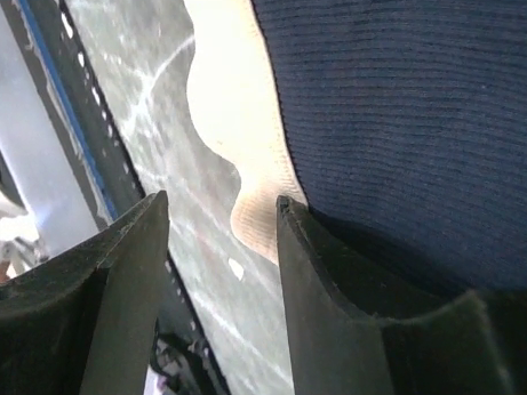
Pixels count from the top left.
the navy fabric at 485,5 horizontal side vs hand: right
the navy fabric at 485,5 depth from viewpoint (millimetres): 78
